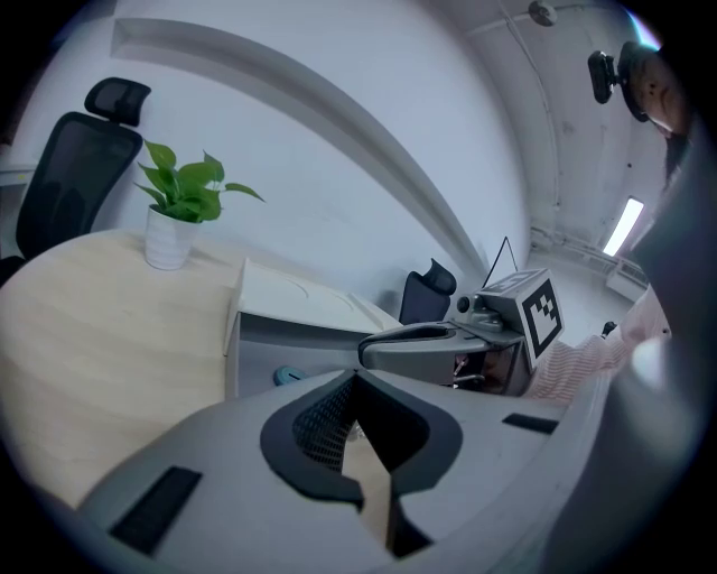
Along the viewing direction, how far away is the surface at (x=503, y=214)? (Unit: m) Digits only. 1.414
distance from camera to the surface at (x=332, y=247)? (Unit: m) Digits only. 0.862
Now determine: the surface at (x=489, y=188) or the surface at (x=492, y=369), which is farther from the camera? surface at (x=489, y=188)
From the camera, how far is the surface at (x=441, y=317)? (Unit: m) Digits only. 1.173
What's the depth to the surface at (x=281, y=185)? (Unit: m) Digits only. 0.635
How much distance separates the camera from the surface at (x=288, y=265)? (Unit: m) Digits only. 0.725
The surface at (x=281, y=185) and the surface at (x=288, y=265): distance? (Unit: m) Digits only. 0.352
